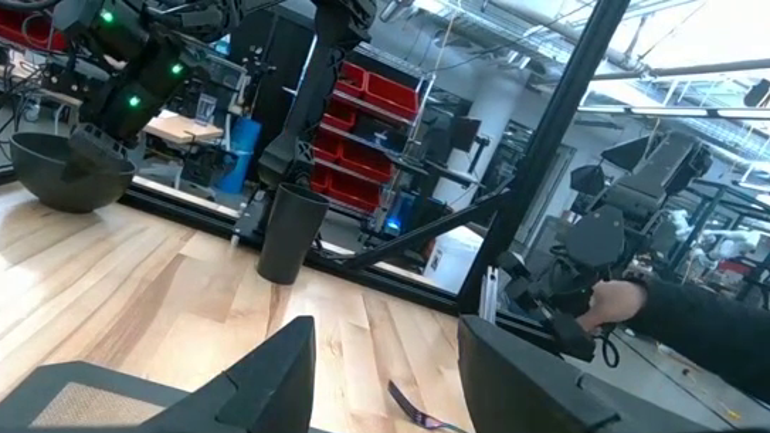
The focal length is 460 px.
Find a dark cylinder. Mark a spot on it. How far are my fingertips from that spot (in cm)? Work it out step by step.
Where the fingertips would meet: pixel (390, 340), depth ≈ 11.0 cm
Dark cylinder: pixel (298, 205), depth ≈ 62.8 cm
Ahead = object depth - fingertip depth = 62.8 - 11.0 = 51.8 cm
Right of the fingertips ≈ -7.8 cm
Down from the fingertips ≈ -9.4 cm
Distance = √(ahead² + right² + down²) = √(51.8² + (-7.8)² + (-9.4)²) = 53.2 cm
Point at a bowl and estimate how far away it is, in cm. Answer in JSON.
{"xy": [75, 185], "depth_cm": 57.4}
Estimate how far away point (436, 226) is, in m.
0.787
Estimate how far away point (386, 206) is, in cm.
441.2
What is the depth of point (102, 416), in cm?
31.9
